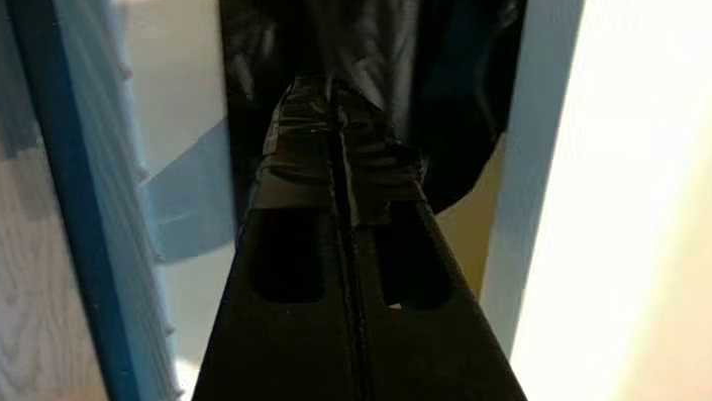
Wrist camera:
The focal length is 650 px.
camera range to the surface at (11, 95): 19.6 inches
est. distance the surface at (651, 172) to the surface at (608, 86): 1.6 inches
measured depth of the surface at (608, 86): 6.3 inches
the surface at (651, 172) camera range: 7.4 inches
